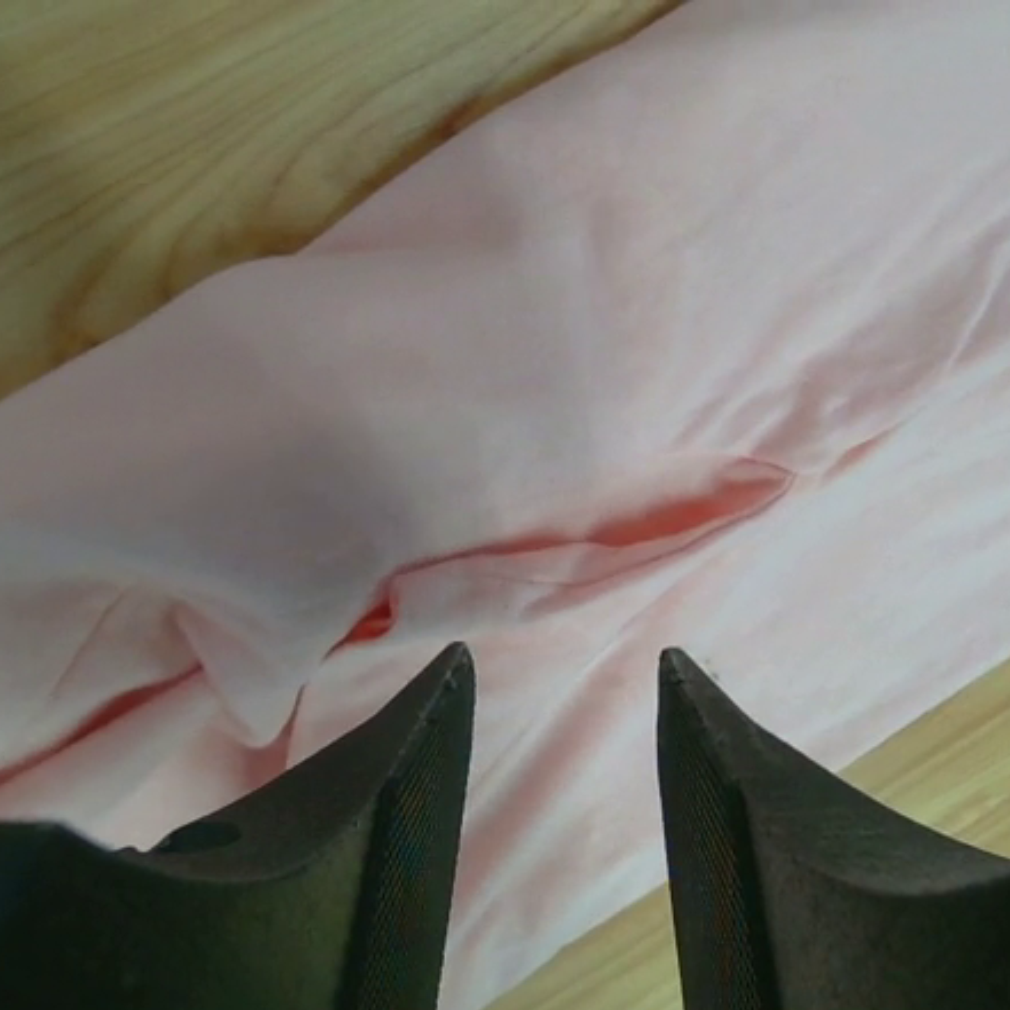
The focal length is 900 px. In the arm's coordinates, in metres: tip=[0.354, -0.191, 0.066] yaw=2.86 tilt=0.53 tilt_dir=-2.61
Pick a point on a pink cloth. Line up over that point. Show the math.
Pink cloth: at (807, 349)
Going straight down, the gripper lands at: (516, 610)
Offset right in the image ≈ 0.074 m
Offset up in the image ≈ 0.039 m
Image right, in the arm's axes = (cos(yaw), sin(yaw)) = (cos(2.86), sin(2.86)) = (-0.961, 0.278)
Image up, in the arm's axes = (-sin(yaw), cos(yaw)) = (-0.278, -0.961)
Move = offset right * image right + offset up * image up = 0.074 * (-0.961, 0.278) + 0.039 * (-0.278, -0.961) = (-0.082, -0.017) m
Target = tip + move = (0.354, -0.191) + (-0.082, -0.017) = (0.272, -0.208) m
Distance to move = sqrt((-0.082)^2 + (-0.017)^2) = 0.084 m
Lined up to begin with (within 0.02 m)? 0.084 >= 0.02, so no
